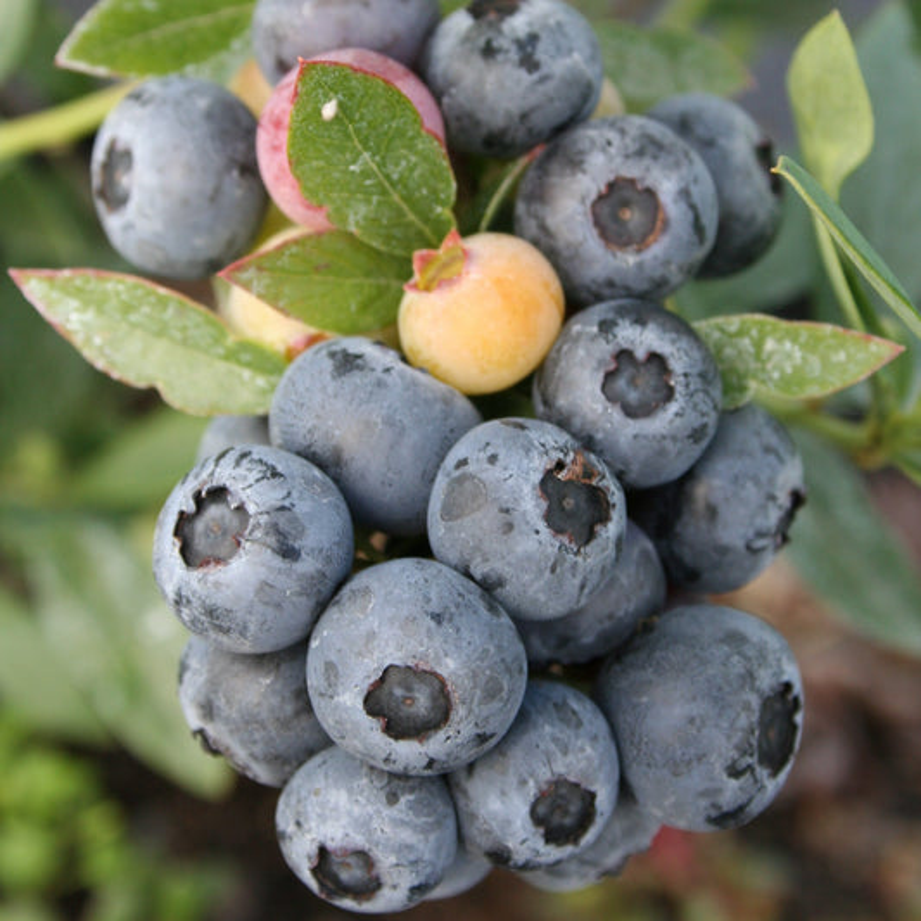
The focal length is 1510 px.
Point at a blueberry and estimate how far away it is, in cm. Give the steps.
Location: (704, 716)
Opposite edges: (702, 605), (707, 830)
Size in pixels = √((707 - 702)² + (830 - 605)²) = 225 px
True size ≈ 1.6 cm
Depth = focal length · true size / size in pixels = 1510 · 1.6 / 225 = 10.7 cm
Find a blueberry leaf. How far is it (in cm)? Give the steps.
Location: (156, 339)
Opposite edges: (11, 270), (270, 394)
Size in pixels = √((270 - 11)² + (394 - 270)²) = 287 px
True size ≈ 2.2 cm
Depth = focal length · true size / size in pixels = 1510 · 2.2 / 287 = 11.6 cm
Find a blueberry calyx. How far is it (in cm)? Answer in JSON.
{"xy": [574, 500], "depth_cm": 10.0}
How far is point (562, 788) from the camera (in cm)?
10.2
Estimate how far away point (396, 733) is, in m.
0.10
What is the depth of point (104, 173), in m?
0.12
